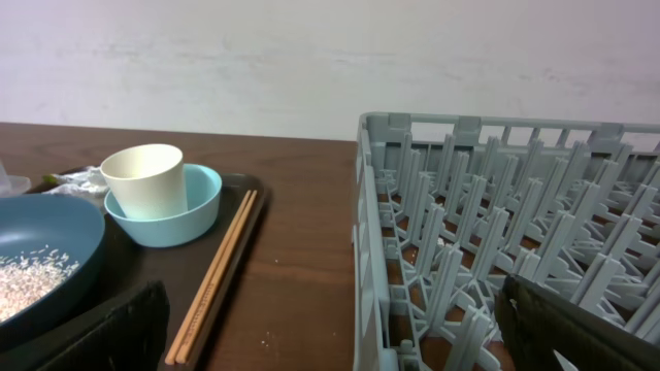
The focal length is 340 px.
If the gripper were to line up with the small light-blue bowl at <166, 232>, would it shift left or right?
Left
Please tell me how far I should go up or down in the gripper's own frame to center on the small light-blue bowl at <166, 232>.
11.7 centimeters down
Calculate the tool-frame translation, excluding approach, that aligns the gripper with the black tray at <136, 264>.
19.3 centimeters left, 14.1 centimeters down
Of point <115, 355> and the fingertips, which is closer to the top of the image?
The fingertips
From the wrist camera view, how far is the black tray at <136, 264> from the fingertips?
Approx. 31.0 centimeters
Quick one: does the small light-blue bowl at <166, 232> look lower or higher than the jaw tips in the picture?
Higher
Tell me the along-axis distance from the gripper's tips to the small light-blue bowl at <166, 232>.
Approx. 21.8 centimeters
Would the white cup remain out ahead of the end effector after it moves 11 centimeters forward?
Yes
